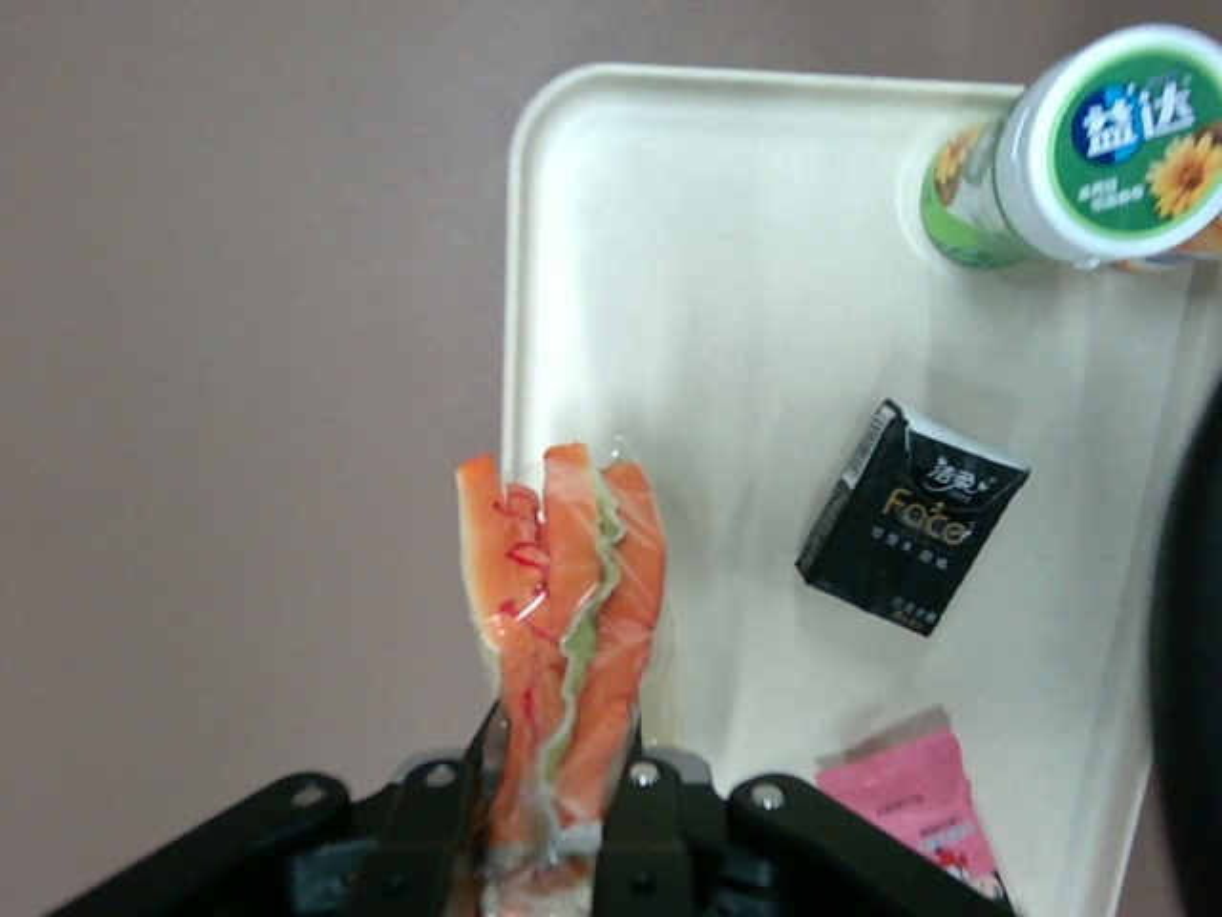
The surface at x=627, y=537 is 4.6 in above the tabletop.
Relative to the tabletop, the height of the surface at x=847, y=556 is 1.2 in.
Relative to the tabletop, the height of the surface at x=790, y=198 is 0.0 in.
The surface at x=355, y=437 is 0.0 in above the tabletop.
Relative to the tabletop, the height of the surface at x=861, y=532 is 1.2 in.
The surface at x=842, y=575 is 1.2 in above the tabletop.
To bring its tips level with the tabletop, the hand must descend 5.6 in.
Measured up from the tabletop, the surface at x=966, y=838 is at 1.3 in.
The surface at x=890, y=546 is 1.2 in above the tabletop.
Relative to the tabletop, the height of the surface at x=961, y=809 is 1.2 in.
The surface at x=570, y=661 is 5.9 in above the tabletop.
